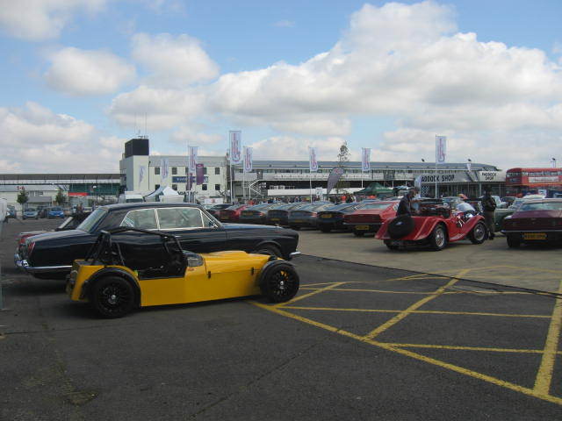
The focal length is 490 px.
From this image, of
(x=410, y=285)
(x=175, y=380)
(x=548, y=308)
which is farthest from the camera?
(x=410, y=285)

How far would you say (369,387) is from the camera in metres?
3.82

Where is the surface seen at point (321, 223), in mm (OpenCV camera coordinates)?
(1768, 551, 21312)

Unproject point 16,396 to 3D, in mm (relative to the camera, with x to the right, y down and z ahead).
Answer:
(-2023, 1419, 3762)

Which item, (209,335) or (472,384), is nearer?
(472,384)

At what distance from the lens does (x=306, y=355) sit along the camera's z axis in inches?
182

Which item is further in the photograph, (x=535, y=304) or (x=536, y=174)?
(x=536, y=174)

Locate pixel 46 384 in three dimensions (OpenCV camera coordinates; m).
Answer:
(-1.91, 1.42, 4.00)

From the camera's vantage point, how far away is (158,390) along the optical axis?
3828 mm

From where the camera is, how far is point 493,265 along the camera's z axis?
10.3 metres

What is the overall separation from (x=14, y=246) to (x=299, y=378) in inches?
658

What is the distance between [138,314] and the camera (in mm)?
6457

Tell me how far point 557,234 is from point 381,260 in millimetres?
4604

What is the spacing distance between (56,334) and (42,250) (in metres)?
2.52

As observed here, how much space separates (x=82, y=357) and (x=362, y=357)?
2646mm

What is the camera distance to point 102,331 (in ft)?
18.6

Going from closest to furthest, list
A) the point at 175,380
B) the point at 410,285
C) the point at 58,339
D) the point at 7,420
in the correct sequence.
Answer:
the point at 7,420 < the point at 175,380 < the point at 58,339 < the point at 410,285

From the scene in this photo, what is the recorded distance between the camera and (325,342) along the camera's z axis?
5.03 m

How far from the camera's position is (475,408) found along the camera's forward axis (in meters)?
3.41

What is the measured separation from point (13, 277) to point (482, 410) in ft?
31.8

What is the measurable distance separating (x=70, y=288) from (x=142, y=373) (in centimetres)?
278

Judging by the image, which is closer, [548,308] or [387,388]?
[387,388]

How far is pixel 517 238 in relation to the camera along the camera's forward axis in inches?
509
